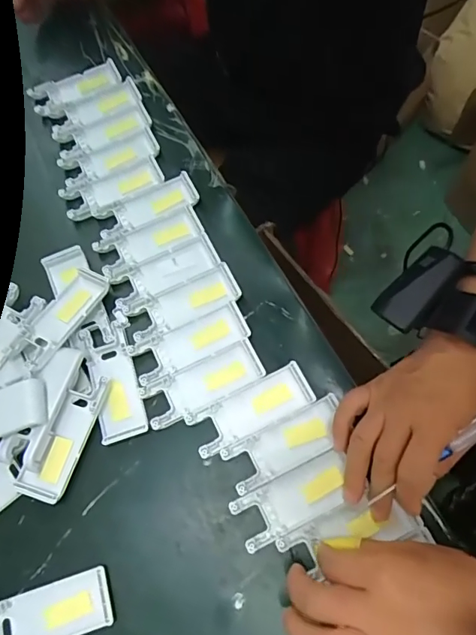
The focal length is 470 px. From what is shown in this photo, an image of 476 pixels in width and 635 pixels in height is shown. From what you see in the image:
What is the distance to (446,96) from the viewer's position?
4.301 feet

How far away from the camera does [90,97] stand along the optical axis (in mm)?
536

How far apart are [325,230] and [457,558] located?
0.850 meters

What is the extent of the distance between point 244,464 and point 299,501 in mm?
52

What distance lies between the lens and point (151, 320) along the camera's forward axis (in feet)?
1.413

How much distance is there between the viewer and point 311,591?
288 millimetres

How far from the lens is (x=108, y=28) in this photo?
58.7 centimetres

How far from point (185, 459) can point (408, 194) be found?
48.32 inches

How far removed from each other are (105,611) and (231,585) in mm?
93

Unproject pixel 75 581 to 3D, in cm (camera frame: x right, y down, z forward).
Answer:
(-12.3, 20.0, 35.2)

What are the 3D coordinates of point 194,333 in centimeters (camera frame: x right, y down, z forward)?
(-4.0, 1.5, 42.4)

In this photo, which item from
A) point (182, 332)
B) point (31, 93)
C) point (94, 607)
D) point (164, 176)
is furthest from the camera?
point (31, 93)

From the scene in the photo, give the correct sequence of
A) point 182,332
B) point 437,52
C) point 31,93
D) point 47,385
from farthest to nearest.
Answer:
point 437,52 > point 31,93 > point 182,332 > point 47,385

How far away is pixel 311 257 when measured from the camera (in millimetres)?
1081

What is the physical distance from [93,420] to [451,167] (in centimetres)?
135.5

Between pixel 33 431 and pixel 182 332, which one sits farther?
pixel 182 332

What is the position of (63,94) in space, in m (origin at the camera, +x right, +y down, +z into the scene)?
(-0.202, -0.259, 0.539)

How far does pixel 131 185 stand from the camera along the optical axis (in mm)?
491

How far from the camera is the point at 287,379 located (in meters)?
0.398

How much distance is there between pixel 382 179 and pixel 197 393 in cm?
115.4

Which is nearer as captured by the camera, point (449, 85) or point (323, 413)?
point (323, 413)

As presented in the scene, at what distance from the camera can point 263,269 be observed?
1.448 ft

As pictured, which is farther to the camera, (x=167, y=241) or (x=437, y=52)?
(x=437, y=52)
